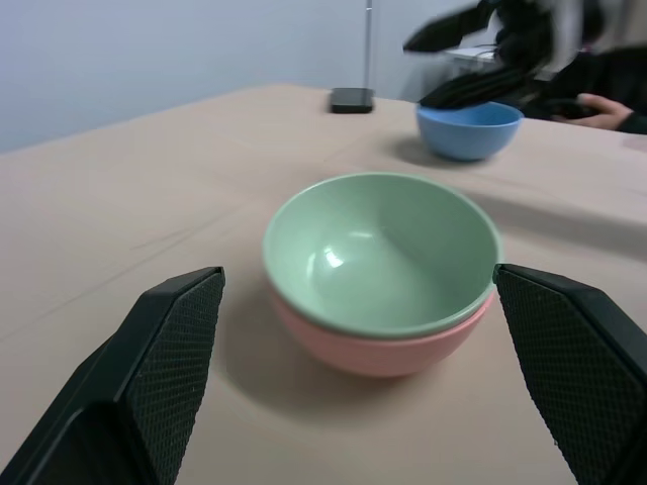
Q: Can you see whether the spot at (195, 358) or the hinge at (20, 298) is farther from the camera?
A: Not in the image
Q: Camera-to-pink bowl at (383, 349) range? Round it.
A: Roughly 18 cm
Q: How far does the camera sit from the spot at (296, 203)? Round it.
A: Roughly 26 cm
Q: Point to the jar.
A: Not visible
